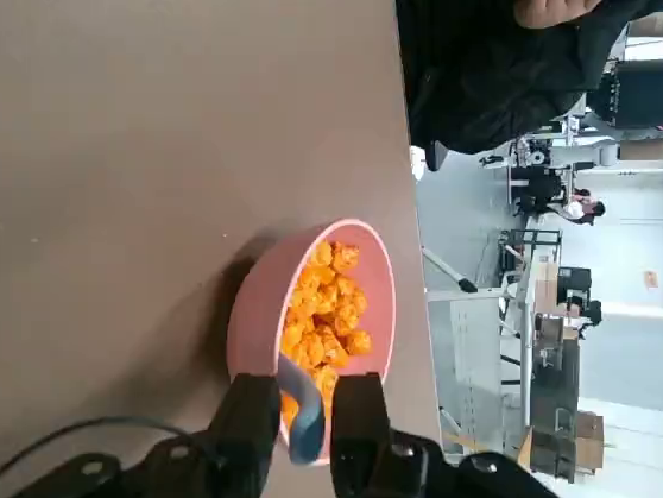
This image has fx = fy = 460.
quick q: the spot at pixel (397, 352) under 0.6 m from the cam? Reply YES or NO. YES
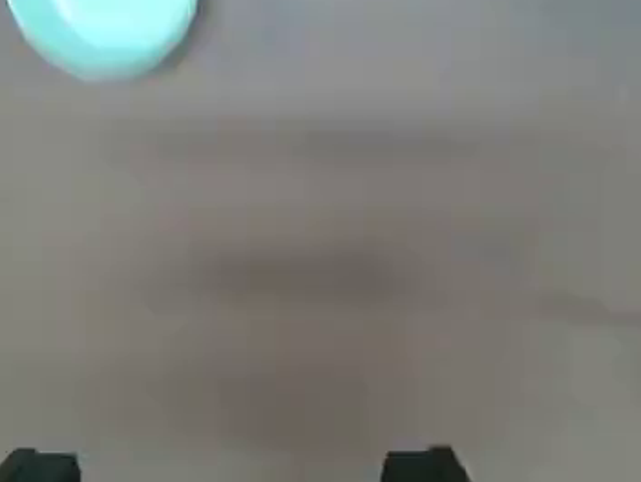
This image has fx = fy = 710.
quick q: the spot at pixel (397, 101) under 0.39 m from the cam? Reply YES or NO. NO
